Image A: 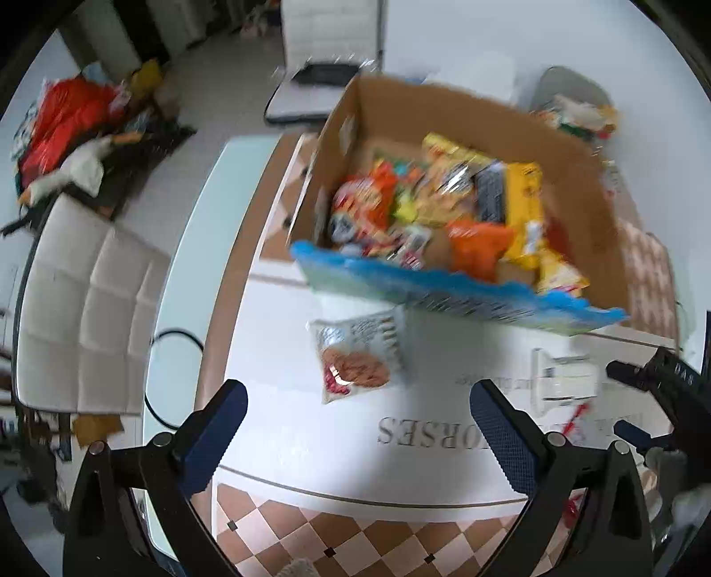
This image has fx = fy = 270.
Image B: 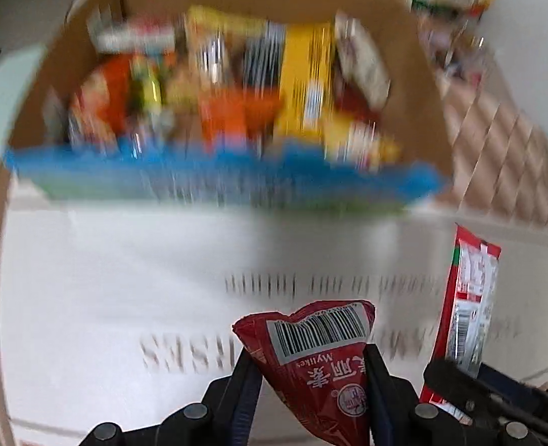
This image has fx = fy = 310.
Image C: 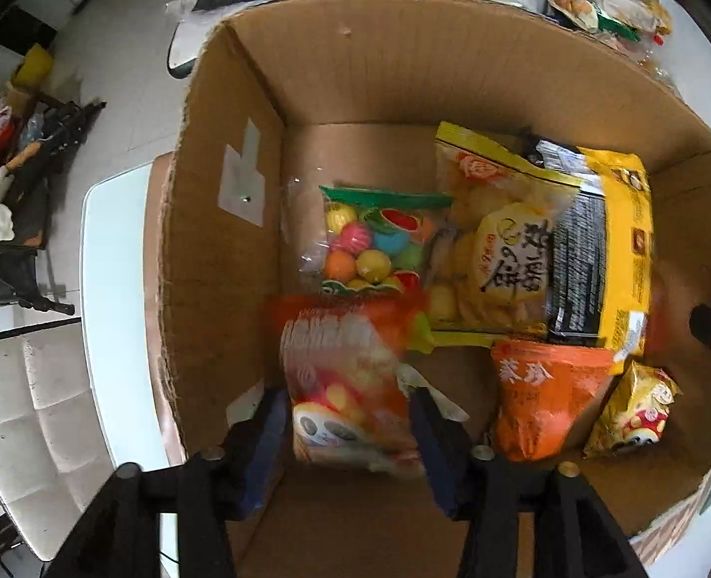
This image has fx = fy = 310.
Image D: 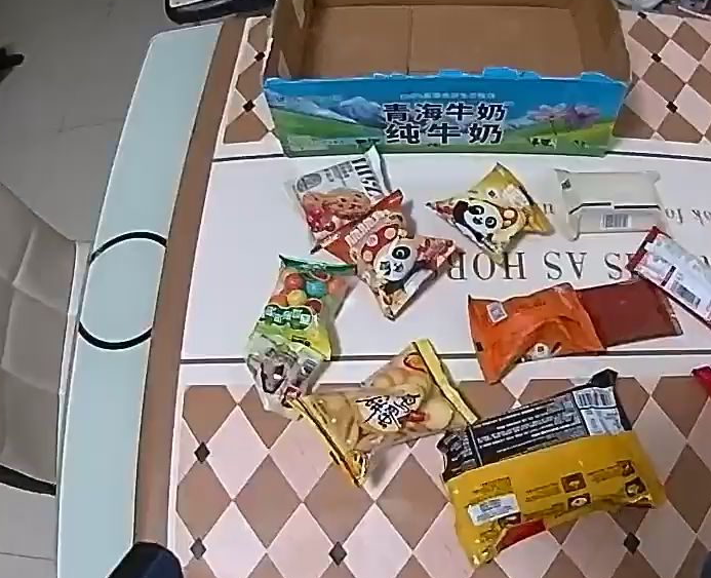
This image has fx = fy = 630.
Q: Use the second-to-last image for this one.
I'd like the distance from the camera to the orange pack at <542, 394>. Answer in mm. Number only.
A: 139
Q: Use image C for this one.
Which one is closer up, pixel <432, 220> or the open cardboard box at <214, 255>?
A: open cardboard box at <214, 255>
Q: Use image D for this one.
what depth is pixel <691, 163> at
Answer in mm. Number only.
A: 595
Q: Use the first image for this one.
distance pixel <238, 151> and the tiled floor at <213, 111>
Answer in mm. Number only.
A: 1708
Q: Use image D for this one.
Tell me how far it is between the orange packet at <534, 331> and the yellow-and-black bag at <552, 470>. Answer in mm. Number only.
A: 116
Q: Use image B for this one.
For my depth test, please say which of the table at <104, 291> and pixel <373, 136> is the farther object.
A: pixel <373, 136>
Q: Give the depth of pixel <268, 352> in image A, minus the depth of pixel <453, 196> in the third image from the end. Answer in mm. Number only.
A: -81
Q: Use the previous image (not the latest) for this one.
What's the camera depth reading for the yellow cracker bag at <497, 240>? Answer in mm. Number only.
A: 135
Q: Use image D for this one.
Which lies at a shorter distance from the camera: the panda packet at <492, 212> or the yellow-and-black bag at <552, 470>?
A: yellow-and-black bag
